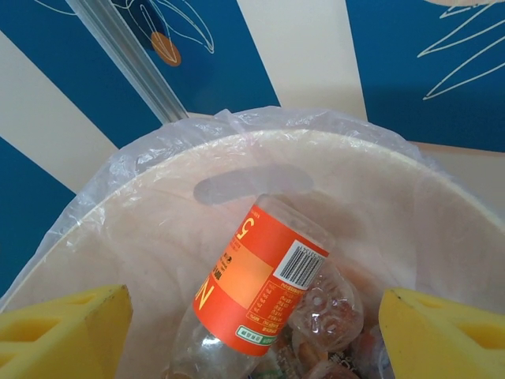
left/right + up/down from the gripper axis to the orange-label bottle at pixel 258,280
right 2 mm and down 55 mm
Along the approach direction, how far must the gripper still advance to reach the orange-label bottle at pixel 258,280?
roughly 67 mm
